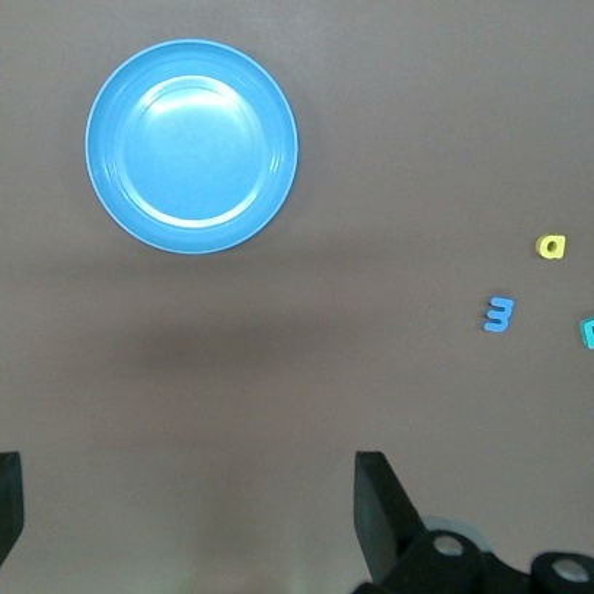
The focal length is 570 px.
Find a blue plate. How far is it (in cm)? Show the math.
Location: (189, 136)
Endpoints: (192, 40), (192, 254)
Size in the image = 254 - 40 = 214 px
Real size ≈ 19.7 cm
Depth = focal length · real size / size in the image = 570 · 19.7 / 214 = 52.5 cm
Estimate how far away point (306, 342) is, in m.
0.590
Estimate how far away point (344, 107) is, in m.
0.541
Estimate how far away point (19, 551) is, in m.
0.636
